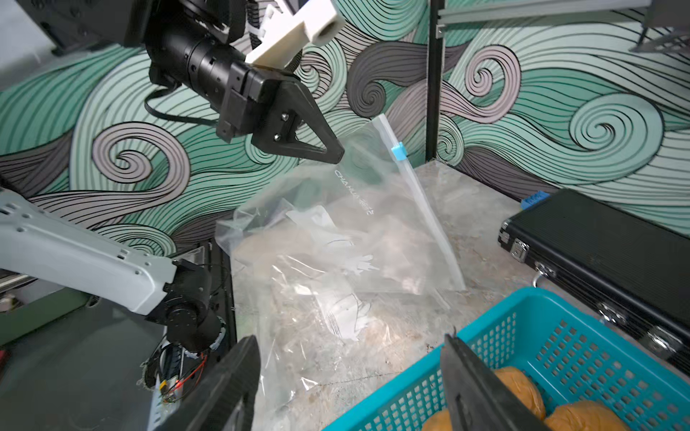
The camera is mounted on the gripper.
How much distance lies between the surface at (x=257, y=87) and the surface at (x=483, y=152), point to point? [inches] 27.6 inches or so.
Please tell me the depth of the surface at (x=84, y=148) as seen from the camera. [inches] Somewhere near 19.1 inches.
Tell me the distance from the viewpoint to the surface at (x=483, y=152). [inches] About 28.2 inches.
How far off is the surface at (x=219, y=214) from whoever took this picture? [inches] 26.4 inches from the camera.
I need the actual distance from the surface at (x=76, y=298) to the surface at (x=84, y=259), not the on-screen one. [inches] They're about 16.2 inches apart.
What is the distance between the camera and the surface at (x=257, y=87)? [inches] The depth is 7.8 inches.
I'd like the distance from the camera to the surface at (x=143, y=367). [inches] That's 16.7 inches.
Is it more than 20 inches from the camera to the surface at (x=84, y=259)? Yes or no? No
